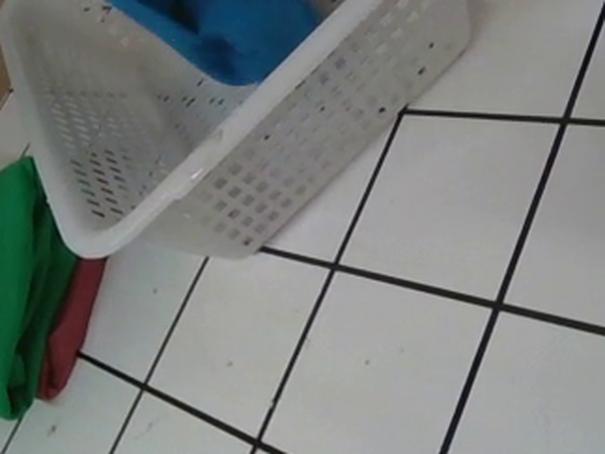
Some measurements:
Q: distance between the point at (531,66) and the point at (193,389)? Give it in centimetres. A rough figure will do. Leave out the unit.
26
Need to know the nearer one: the point at (400,92) or the point at (533,445).
point at (533,445)
What's the range from the camera to the point at (193,389)? Give it in centimetres. A rough figure will do. Leave out the unit.
42
Work out how far the point at (400,92) is from the point at (379,225). Give it in centimetres. A rough figure will do. Leave out the unit.
8
How far is the point at (533,445) located from the point at (225,372)? Give it in centimetres. A rough figure will do. Leave out the unit.
18
Guess how far the point at (10,367) is from the lens. Give it in centimetres. A rough figure will do. Leave out the unit.
46
So how far away from us is the point at (531,66) in this picture? Give it in centimetres. A rough figure will do. Leave out the unit.
39
